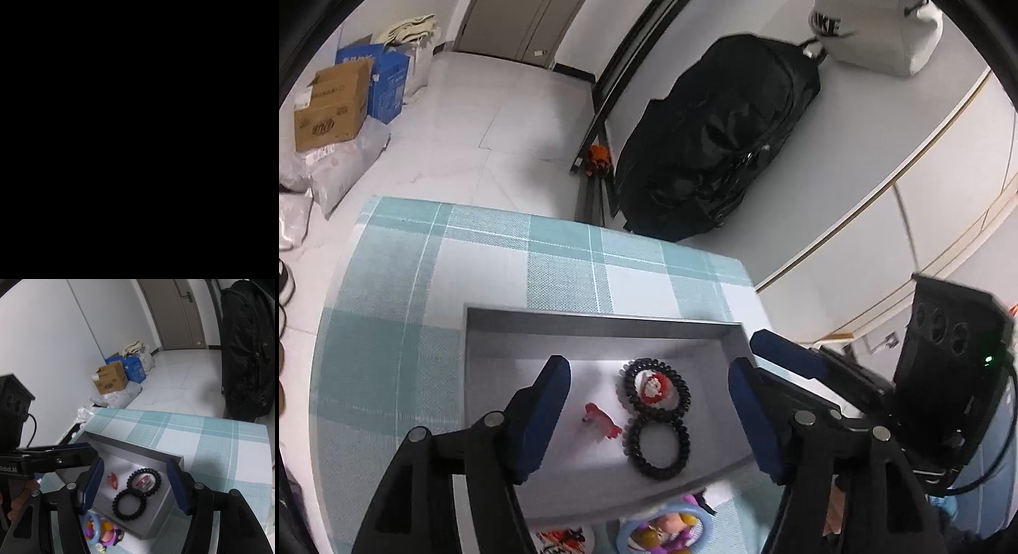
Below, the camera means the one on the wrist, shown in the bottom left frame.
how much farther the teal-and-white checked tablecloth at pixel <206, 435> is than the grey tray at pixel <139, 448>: 1.6 inches
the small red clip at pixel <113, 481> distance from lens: 7.3 inches
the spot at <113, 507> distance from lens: 6.2 inches
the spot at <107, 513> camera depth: 5.9 inches
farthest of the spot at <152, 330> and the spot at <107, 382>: the spot at <152, 330>
